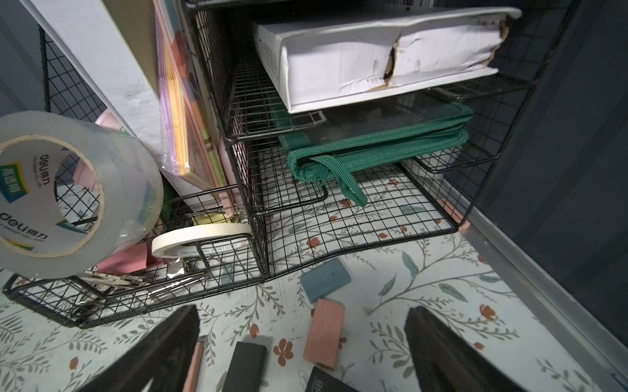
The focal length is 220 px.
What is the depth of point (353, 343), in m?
0.178
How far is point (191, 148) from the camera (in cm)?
17.1
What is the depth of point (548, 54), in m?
0.148
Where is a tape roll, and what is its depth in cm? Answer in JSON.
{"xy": [46, 248], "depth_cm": 16.0}
